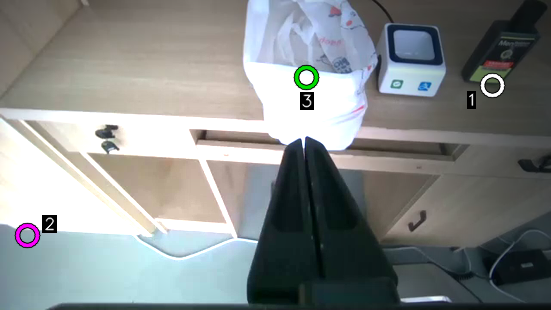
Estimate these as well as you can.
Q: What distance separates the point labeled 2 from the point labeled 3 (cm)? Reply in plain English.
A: Somewhere around 125.9 cm.
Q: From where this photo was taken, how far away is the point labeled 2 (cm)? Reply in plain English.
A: I'd estimate 105.1 cm.
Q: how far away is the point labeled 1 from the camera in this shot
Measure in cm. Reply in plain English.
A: 49.1 cm.
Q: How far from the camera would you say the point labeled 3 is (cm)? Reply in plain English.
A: 34.6 cm, roughly.
